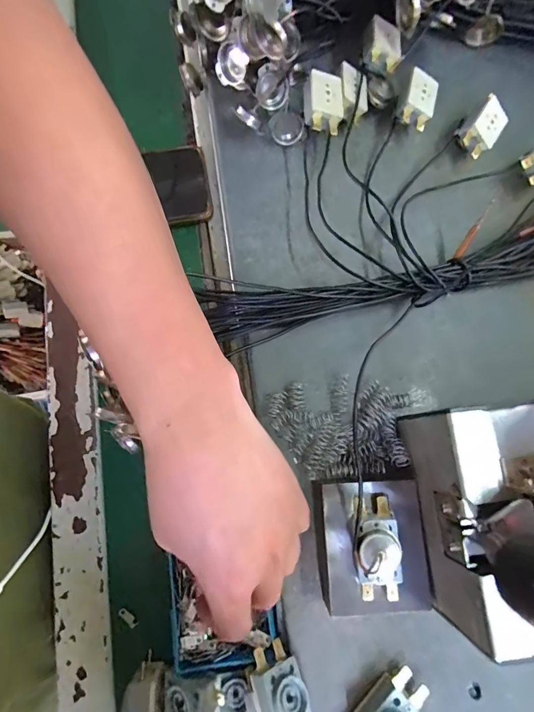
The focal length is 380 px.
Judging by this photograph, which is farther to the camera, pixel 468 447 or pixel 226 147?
pixel 226 147

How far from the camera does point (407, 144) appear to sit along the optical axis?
13.40 inches

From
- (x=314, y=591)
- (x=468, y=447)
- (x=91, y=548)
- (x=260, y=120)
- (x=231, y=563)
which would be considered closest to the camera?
(x=231, y=563)

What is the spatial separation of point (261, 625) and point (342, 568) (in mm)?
81

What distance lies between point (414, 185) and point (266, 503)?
0.298 meters

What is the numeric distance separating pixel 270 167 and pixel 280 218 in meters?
0.051

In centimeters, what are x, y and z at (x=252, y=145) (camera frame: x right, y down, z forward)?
(-1.2, -18.5, 33.0)

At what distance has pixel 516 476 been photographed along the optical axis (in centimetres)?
20.4

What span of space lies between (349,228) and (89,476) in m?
0.298

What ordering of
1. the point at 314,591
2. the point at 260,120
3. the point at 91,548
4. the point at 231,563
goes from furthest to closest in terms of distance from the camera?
the point at 260,120
the point at 91,548
the point at 314,591
the point at 231,563

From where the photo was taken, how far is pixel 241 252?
31.1 centimetres

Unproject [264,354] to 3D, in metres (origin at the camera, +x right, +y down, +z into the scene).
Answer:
(-0.002, -0.001, 0.295)

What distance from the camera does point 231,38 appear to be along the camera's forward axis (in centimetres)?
30.2

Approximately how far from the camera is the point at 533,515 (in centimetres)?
18.1

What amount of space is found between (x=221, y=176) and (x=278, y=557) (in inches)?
12.13

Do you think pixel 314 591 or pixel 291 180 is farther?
pixel 291 180

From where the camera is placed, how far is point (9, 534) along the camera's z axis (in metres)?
0.282

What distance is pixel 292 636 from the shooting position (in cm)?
25.6

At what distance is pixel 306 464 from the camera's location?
0.275 meters

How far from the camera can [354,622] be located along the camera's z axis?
26.1 centimetres

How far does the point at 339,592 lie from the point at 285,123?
36.6cm

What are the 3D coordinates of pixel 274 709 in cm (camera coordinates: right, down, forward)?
(0.5, 21.5, 22.8)
